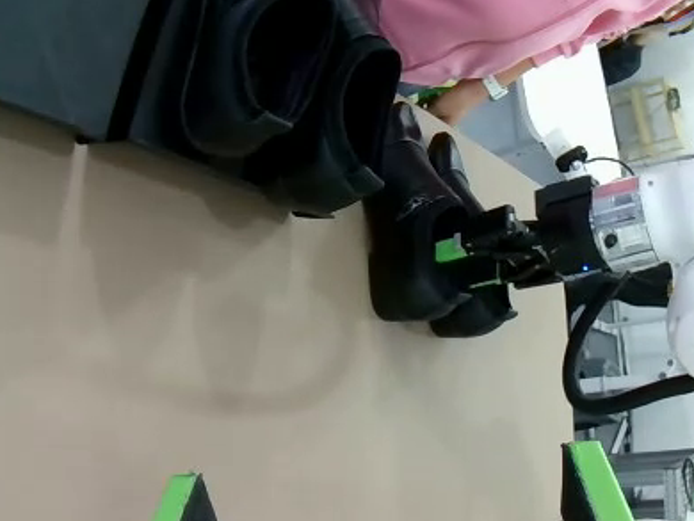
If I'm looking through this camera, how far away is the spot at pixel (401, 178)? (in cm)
70.4 centimetres.
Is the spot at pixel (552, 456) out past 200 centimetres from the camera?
No.
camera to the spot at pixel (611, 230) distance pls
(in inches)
22.4 inches.
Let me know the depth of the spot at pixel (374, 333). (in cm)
70.4 centimetres.
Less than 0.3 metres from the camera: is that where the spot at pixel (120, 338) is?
No.
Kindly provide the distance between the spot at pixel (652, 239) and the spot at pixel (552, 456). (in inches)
22.0 inches.
